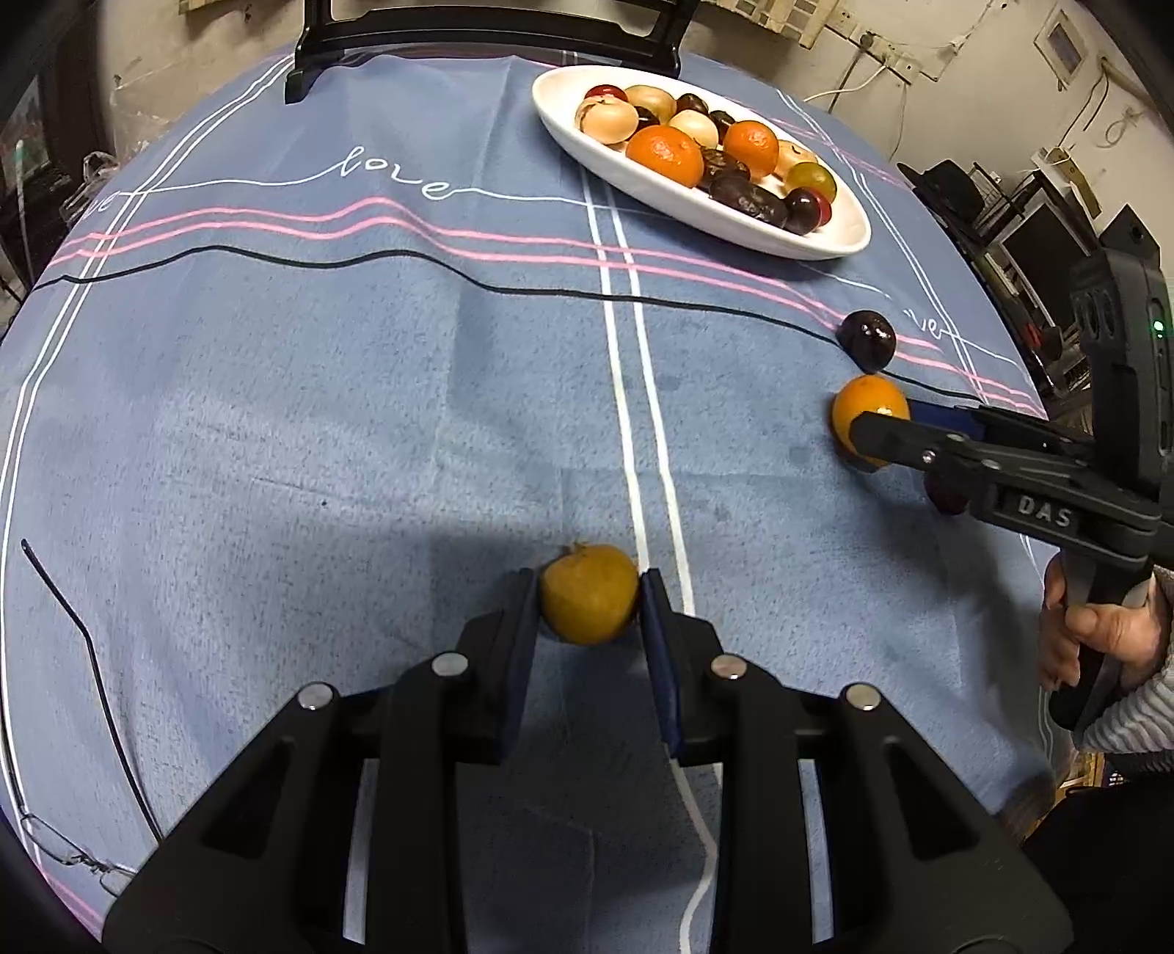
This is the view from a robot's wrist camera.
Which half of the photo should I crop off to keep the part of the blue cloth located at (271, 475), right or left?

right

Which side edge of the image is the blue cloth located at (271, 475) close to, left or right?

left

